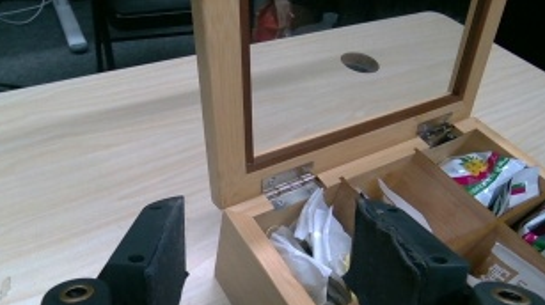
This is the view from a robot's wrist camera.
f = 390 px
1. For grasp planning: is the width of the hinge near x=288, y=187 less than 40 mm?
yep
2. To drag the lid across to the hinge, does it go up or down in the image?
down
